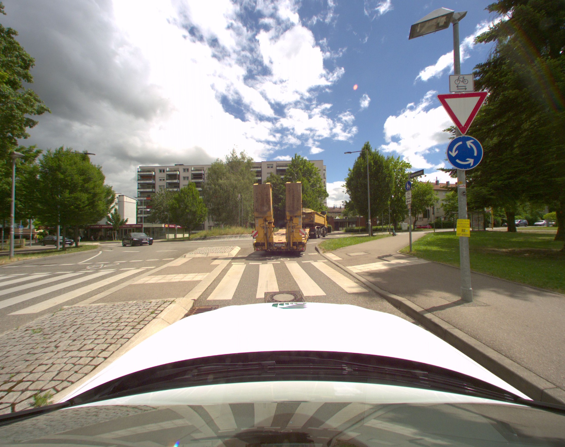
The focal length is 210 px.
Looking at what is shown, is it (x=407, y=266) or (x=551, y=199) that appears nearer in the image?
(x=407, y=266)

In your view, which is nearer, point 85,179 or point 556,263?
point 556,263

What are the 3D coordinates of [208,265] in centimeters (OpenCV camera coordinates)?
(-301, 163, 812)

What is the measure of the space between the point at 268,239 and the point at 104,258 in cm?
910

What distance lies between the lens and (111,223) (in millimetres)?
42030

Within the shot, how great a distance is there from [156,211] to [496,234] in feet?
226

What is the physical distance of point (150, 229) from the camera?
160 ft

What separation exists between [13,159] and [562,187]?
2229 centimetres

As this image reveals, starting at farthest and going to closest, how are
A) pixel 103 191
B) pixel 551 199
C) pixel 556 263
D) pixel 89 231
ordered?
pixel 89 231
pixel 103 191
pixel 551 199
pixel 556 263

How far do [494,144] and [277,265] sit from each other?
638 cm

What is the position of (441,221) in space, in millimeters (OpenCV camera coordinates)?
(43729, -227, 59514)

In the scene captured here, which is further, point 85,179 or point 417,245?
point 85,179

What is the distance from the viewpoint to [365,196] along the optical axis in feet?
70.7

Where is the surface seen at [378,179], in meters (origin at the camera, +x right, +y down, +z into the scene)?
(9.24, -4.21, 21.18)

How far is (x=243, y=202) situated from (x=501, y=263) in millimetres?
42612

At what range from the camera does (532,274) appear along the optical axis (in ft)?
15.8

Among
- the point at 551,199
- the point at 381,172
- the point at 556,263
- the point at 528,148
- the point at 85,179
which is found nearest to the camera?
the point at 556,263

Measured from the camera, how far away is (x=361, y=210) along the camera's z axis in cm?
2265

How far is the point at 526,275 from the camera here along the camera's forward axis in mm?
4837

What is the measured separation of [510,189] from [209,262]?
38.8ft

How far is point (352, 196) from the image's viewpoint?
2300cm

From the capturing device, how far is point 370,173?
21093 millimetres

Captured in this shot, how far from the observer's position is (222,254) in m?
10.3
